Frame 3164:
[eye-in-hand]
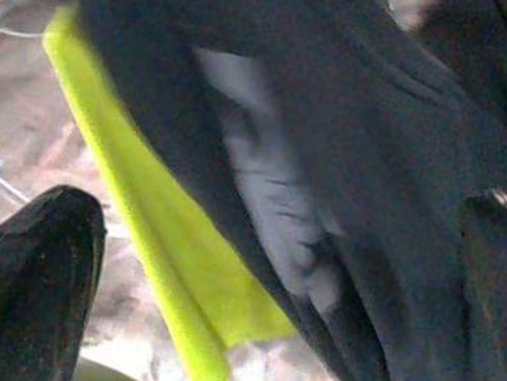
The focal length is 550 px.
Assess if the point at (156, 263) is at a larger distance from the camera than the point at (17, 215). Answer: yep
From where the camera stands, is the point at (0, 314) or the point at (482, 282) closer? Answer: the point at (0, 314)
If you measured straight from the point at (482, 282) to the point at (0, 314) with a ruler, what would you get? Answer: 75 millimeters
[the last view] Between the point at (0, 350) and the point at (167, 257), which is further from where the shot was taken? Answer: the point at (167, 257)
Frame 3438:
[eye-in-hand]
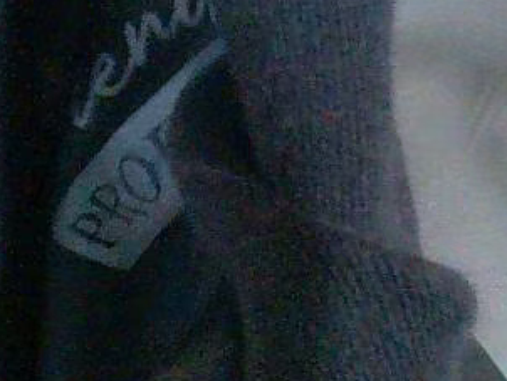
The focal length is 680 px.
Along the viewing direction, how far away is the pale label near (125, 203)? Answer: 112 millimeters
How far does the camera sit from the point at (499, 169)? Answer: 804 millimeters
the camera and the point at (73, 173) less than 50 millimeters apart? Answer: nope
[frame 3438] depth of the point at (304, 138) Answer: 57 millimeters
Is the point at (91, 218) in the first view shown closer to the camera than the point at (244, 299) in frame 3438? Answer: nope
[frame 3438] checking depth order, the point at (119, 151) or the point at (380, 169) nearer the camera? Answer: the point at (380, 169)
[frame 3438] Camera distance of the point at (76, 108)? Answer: 113 millimeters
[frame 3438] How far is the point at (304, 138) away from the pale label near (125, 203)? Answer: 61 millimeters
